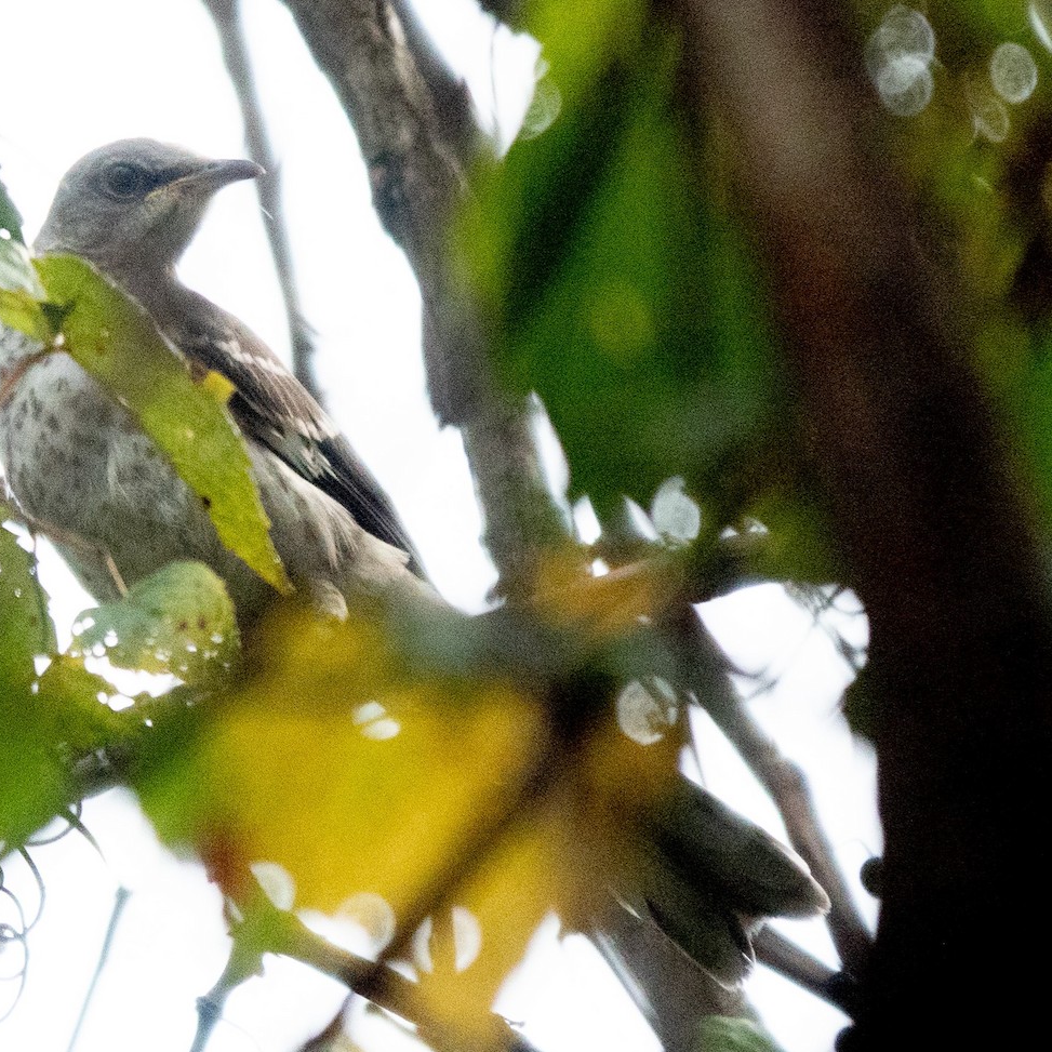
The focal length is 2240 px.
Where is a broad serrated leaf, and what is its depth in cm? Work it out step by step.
Position in the image: (150, 393)
Endpoints: (36, 260), (288, 589)
Size in pixels = √((288 − 36)² + (589 − 260)²) = 414 px
Real size ≈ 7.8 cm
Depth = focal length × real size / size in pixels = 2240 × 7.8 / 414 = 42.2 cm
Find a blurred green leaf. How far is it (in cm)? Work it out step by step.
Position in the image: (165, 626)
Endpoints: (75, 635), (235, 620)
Size in pixels = √((235 − 75)² + (635 − 620)²) = 161 px
Real size ≈ 3.0 cm
Depth = focal length × real size / size in pixels = 2240 × 3.0 / 161 = 41.7 cm
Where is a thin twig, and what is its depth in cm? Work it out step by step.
Position in the image: (777, 785)
Endpoints: (683, 612), (865, 962)
Size in pixels = √((865 − 683)² + (962 − 612)²) = 394 px
Real size ≈ 8.6 cm
Depth = focal length × real size / size in pixels = 2240 × 8.6 / 394 = 48.9 cm
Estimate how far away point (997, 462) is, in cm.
29.5
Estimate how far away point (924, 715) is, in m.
0.30
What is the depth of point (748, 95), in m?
0.29
